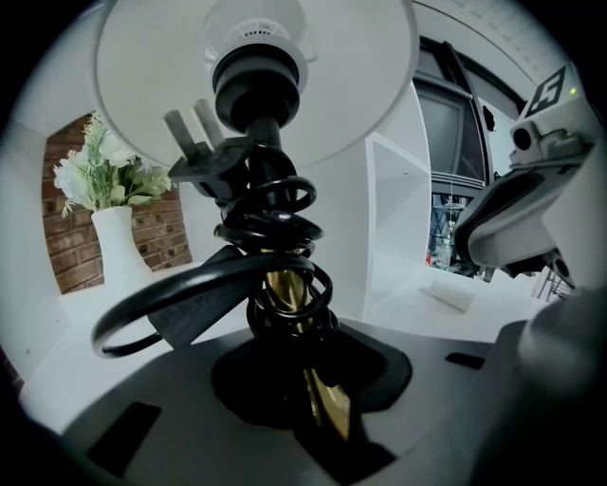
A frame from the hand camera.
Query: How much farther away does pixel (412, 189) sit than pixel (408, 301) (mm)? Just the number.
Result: 93
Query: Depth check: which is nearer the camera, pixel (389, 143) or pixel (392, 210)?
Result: pixel (389, 143)
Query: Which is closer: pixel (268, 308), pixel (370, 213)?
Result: pixel (268, 308)
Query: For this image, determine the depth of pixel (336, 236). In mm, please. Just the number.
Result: 204
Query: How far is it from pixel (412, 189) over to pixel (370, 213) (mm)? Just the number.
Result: 273
